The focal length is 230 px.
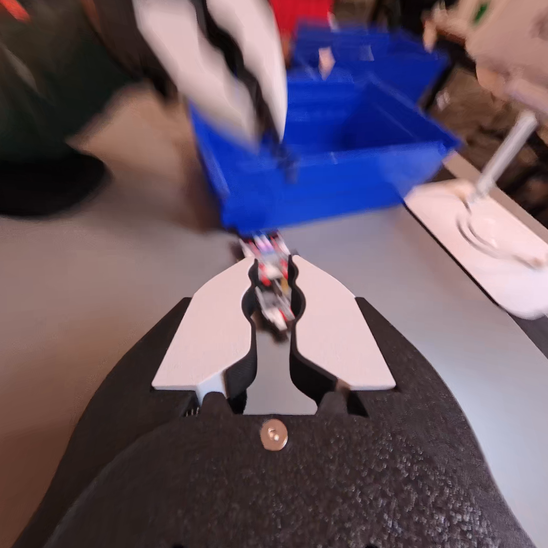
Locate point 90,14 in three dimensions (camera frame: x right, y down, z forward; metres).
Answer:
(-0.138, -0.196, 0.173)

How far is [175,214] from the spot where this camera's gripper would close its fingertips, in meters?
0.207

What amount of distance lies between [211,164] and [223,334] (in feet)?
0.772

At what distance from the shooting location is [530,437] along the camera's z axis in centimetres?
20.0

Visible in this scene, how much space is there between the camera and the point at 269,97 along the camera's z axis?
0.449 ft

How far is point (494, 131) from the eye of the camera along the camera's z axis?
2.200m

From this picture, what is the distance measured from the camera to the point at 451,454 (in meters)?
0.050

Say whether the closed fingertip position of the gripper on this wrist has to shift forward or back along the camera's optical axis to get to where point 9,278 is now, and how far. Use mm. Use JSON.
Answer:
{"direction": "forward", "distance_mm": 80}

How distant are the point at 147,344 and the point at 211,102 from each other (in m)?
0.138

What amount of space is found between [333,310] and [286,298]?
5.82 inches

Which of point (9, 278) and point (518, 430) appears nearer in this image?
point (518, 430)

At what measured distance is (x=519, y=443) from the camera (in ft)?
0.644

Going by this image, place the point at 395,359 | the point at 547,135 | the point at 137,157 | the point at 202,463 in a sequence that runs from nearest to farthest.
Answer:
1. the point at 202,463
2. the point at 395,359
3. the point at 137,157
4. the point at 547,135

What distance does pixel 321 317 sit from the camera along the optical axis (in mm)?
85

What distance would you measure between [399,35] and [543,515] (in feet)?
2.944

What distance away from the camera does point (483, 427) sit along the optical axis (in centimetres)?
20.0

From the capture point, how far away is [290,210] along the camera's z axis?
27.9 centimetres

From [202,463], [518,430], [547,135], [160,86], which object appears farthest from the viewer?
[547,135]

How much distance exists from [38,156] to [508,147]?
0.593 metres

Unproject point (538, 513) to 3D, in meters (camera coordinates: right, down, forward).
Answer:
(0.198, 0.180, 0.172)

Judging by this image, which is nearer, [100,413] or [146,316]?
[100,413]

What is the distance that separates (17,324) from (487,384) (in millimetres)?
435

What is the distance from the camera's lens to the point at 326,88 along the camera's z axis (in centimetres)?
36.6

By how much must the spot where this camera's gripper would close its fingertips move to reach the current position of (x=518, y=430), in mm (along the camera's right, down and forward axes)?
(215, 146, 58)

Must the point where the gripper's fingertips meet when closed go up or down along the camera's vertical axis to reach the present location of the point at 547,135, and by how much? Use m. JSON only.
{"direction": "up", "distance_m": 1.362}

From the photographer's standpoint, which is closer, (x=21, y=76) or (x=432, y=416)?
(x=432, y=416)

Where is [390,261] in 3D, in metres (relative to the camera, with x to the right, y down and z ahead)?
(0.147, -0.016, 0.291)
